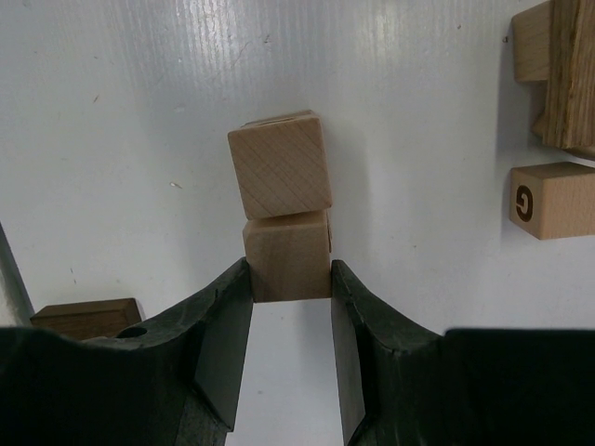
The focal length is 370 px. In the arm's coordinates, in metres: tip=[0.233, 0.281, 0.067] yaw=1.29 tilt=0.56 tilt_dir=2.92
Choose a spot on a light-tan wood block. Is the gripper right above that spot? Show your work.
Light-tan wood block: at (288, 256)
Where the gripper would land: (292, 266)
Error right in the image ≈ 0.000 m
Error up in the image ≈ 0.011 m
Image right, in the arm's axes = (cos(yaw), sin(yaw)) = (cos(1.29), sin(1.29)) = (0.277, 0.961)
Image up, in the arm's axes = (-sin(yaw), cos(yaw)) = (-0.961, 0.277)
Move = error right × image right + error up × image up = 0.000 × (0.277, 0.961) + 0.011 × (-0.961, 0.277) = (-0.011, 0.003) m
Target = tip + move = (0.233, 0.281) + (-0.011, 0.003) = (0.222, 0.284) m
Length of the move = √((-0.011)² + 0.003²) = 0.011 m
Lined up (within 0.02 m)? 0.011 < 0.02, so yes
